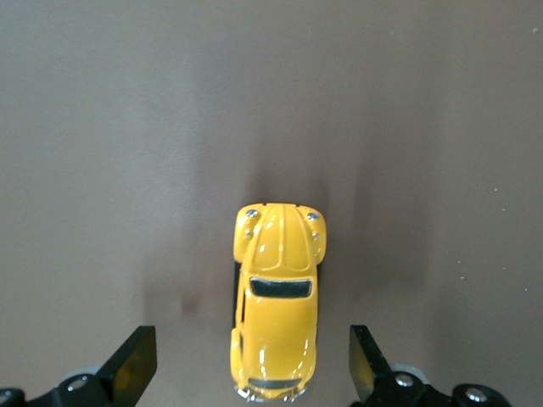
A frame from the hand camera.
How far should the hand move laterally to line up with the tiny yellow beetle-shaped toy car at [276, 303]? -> 1.1cm right, roughly.
